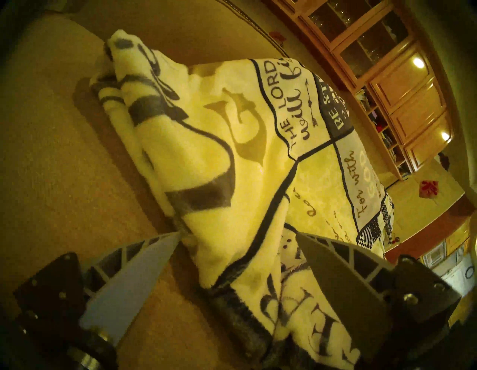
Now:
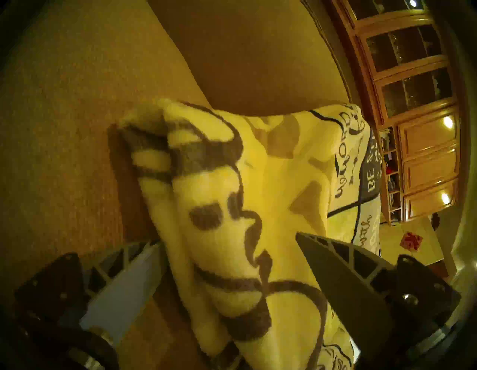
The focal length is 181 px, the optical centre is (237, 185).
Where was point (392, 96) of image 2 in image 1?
[354, 59]
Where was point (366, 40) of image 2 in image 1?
[310, 17]
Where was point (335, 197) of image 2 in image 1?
[303, 139]
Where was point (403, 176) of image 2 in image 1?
[395, 128]
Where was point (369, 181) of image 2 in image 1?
[335, 120]
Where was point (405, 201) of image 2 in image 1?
[407, 151]
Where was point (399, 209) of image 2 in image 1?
[405, 161]
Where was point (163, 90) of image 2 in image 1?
hidden
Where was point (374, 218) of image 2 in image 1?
[358, 153]
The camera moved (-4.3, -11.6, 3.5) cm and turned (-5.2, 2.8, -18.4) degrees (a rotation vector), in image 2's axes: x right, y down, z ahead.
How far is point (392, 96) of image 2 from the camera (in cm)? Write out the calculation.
Match in image 1: (354, 59)
Lens distortion: too large to triangulate
Estimated depth: about 133.1 cm
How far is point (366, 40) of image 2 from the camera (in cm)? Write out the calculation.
Match in image 1: (310, 17)
Lens distortion: too large to triangulate
Estimated depth: about 114.3 cm
